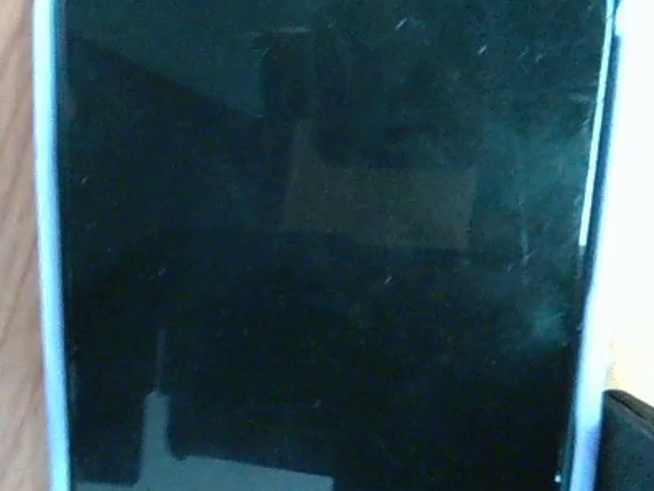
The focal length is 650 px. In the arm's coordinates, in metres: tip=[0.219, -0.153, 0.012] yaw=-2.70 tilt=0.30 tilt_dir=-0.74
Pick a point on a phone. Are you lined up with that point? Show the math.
Phone: at (325, 98)
Going straight down, the gripper lands at: (274, 426)
Error right in the picture ~ 0.007 m
Error up in the picture ~ 0.049 m
Picture right, in the arm's axes = (cos(yaw), sin(yaw)) = (cos(-2.70), sin(-2.70)) = (-0.904, -0.427)
Picture up, in the arm's axes = (-sin(yaw), cos(yaw)) = (0.427, -0.904)
Move = error right * picture right + error up * picture up = 0.007 * (-0.904, -0.427) + 0.049 * (0.427, -0.904) = (0.015, -0.047) m
Goal = tip + move = (0.219, -0.153) + (0.015, -0.047) = (0.234, -0.200) m
Length of the move = sqrt(0.015**2 + (-0.047)**2) = 0.049 m
Lined up (within 0.02 m)? 0.049 >= 0.02, so no
